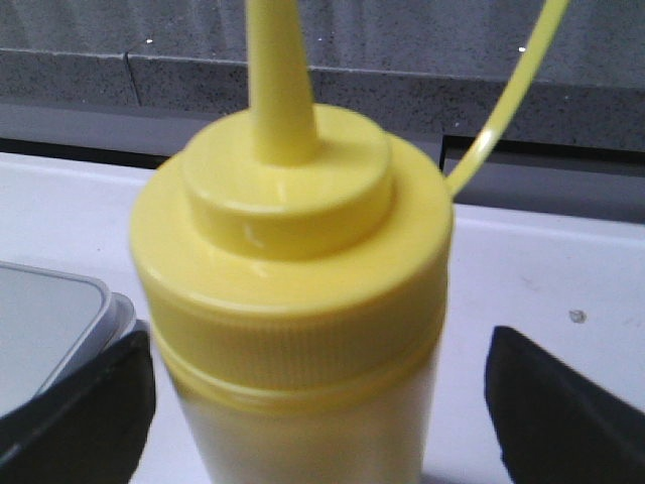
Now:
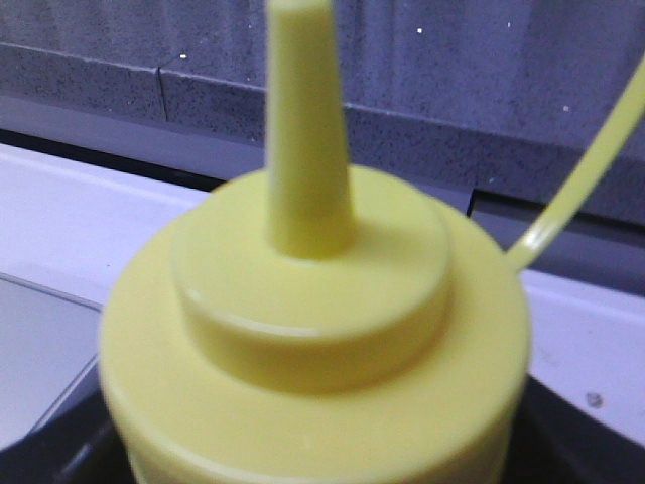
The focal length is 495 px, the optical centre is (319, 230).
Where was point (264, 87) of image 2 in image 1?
[229, 58]
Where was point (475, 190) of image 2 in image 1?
[444, 137]
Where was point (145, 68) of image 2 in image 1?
[113, 54]
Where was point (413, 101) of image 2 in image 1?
[375, 57]
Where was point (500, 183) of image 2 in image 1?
[465, 125]
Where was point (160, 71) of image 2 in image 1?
[128, 56]
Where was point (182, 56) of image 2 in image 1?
[148, 41]
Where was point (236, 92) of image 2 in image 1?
[203, 67]
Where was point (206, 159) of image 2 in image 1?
[183, 141]
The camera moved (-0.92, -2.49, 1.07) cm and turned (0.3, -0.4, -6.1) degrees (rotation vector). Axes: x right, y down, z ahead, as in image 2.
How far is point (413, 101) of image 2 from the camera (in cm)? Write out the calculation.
In image 1: (375, 57)
Lens distortion: small
With the camera's turn undone = (375, 57) rotated by (-0.3, 0.4, 6.1) degrees = (396, 67)
Disparity in y = 67 − 101 = -34 px
Pixels from centre = 67 − 230 = -163 px
Depth = (focal length × move down − pixels from centre × move ahead) ÷ disparity = (495 × (-2.49) − (-163) × 1.07) ÷ (-34) = (-1232.55 − (-174.41)) ÷ (-34) = -1058.14 ÷ (-34) = 31.1 cm
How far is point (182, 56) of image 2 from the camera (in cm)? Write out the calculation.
In image 1: (148, 41)
Lens distortion: small
With the camera's turn undone = (148, 41) rotated by (-0.3, 0.4, 6.1) degrees = (173, 28)
Disparity in y = 28 − 56 = -28 px
Pixels from centre = 28 − 230 = -202 px
Depth = (focal length × move down − pixels from centre × move ahead) ÷ disparity = (495 × (-2.49) − (-202) × 1.07) ÷ (-28) = (-1232.55 − (-216.14)) ÷ (-28) = -1016.41 ÷ (-28) = 36.3 cm
